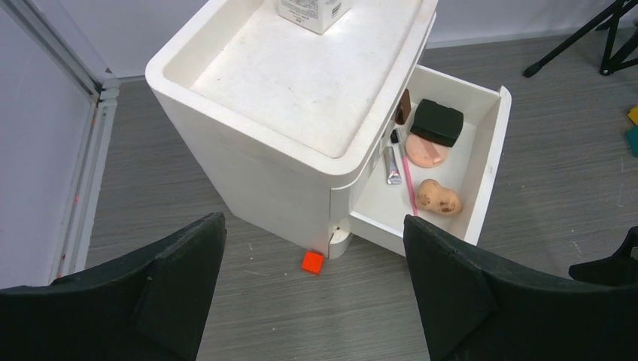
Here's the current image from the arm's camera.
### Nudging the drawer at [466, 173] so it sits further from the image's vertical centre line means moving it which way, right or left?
Right

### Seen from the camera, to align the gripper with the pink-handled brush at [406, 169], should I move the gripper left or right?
Right

